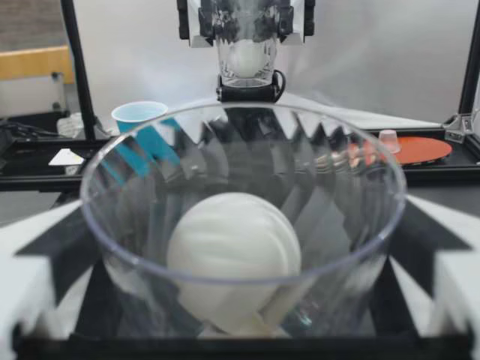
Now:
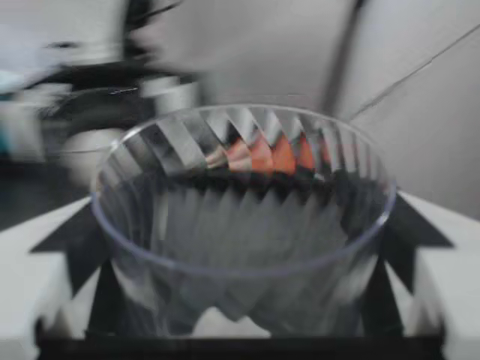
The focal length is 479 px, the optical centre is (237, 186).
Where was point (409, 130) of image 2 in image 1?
out of view
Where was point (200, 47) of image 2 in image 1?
[324, 53]
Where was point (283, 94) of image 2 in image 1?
[416, 84]
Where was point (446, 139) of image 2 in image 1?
out of view
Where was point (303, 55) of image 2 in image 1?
[432, 39]
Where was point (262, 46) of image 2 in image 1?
[386, 39]
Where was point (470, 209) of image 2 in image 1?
out of view
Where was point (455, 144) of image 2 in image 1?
out of view
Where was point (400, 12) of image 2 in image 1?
out of view
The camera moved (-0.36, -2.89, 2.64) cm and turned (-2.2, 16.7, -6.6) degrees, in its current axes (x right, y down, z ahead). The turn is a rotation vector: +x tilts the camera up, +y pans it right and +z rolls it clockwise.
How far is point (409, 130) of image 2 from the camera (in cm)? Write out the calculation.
In image 1: out of view, so can't triangulate
Estimated depth ≈ 91.2 cm
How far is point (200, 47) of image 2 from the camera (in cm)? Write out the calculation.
In image 1: (324, 53)
Lens distortion: small
With the camera's turn undone = (324, 53) rotated by (2.2, -16.7, 6.6) degrees = (199, 38)
Shift in y = 38 - 47 = -9 px, too small to triangulate
Estimated depth ≈ 102.9 cm
